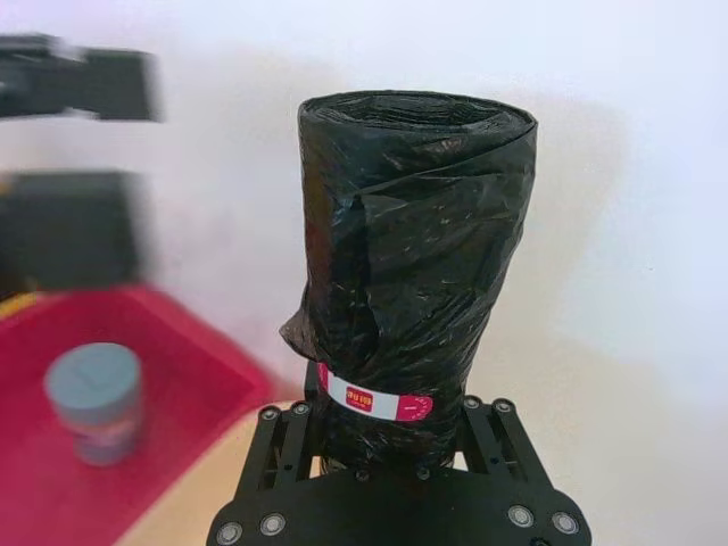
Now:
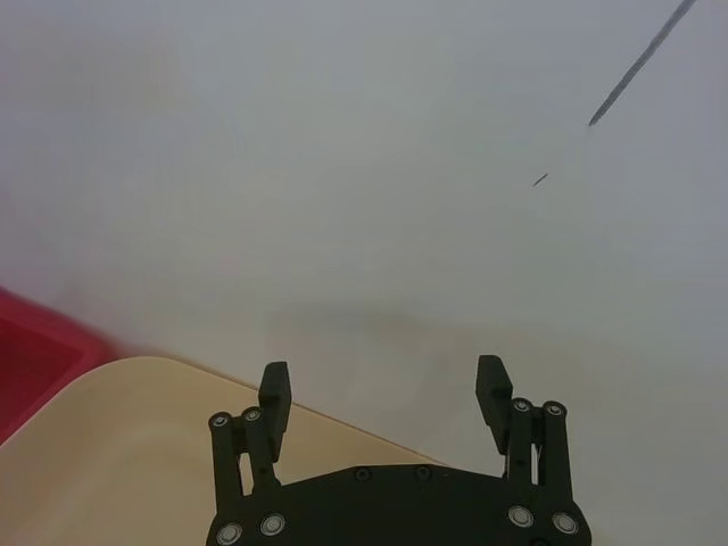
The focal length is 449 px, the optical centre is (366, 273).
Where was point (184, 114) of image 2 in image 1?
hidden
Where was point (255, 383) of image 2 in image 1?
hidden
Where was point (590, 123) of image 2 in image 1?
out of view
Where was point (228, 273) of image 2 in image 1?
hidden
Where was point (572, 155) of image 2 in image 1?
out of view
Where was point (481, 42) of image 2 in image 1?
out of view
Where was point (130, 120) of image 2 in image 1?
hidden
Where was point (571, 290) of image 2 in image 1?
out of view
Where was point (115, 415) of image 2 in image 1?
hidden
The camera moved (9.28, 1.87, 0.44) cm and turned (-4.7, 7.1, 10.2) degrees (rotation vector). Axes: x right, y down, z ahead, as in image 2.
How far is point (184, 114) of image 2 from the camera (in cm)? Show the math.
Match in image 1: hidden, so can't triangulate
Depth by eye ≈ 18.8 cm
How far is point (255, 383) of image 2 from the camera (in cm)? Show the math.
Match in image 1: hidden, so can't triangulate
Depth by eye ≈ 30.4 cm
